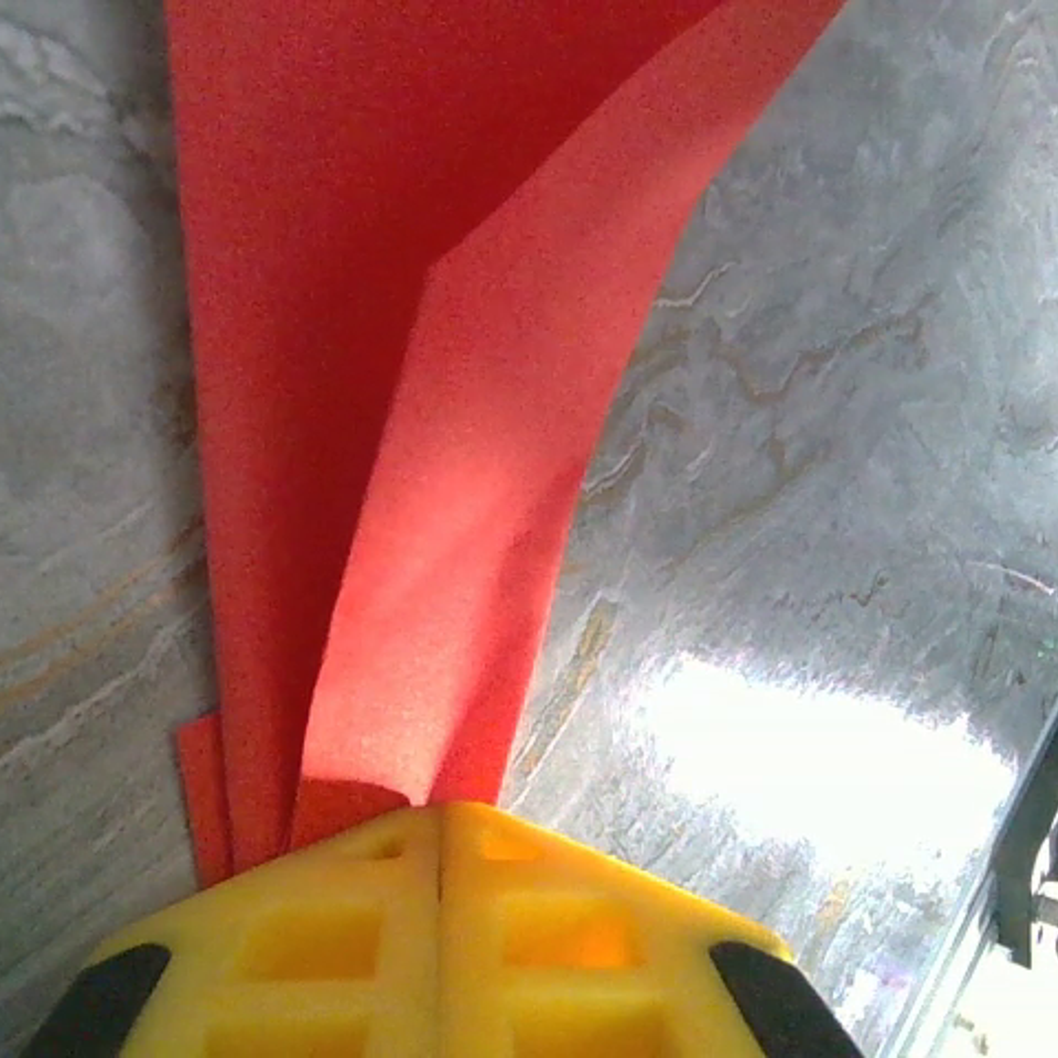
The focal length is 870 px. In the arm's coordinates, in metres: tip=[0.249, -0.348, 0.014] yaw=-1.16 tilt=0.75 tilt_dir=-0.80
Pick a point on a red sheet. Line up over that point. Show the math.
Red sheet: at (437, 192)
Going straight down, the gripper lands at: (419, 846)
Gap right in the picture ≈ -0.003 m
Gap up in the picture ≈ 0.067 m
Picture right, in the arm's axes = (cos(yaw), sin(yaw)) = (cos(-1.16), sin(-1.16)) = (0.399, -0.917)
Picture up, in the arm's axes = (-sin(yaw), cos(yaw)) = (0.917, 0.399)
Move = gap right · picture right + gap up · picture up = -0.003 · (0.399, -0.917) + 0.067 · (0.917, 0.399) = (0.060, 0.029) m
Target = tip + move = (0.249, -0.348) + (0.060, 0.029) = (0.309, -0.319) m
Length of the move = √(0.060² + 0.029²) = 0.067 m
Lined up already (within 0.02 m)? 0.067 ≥ 0.02, so no
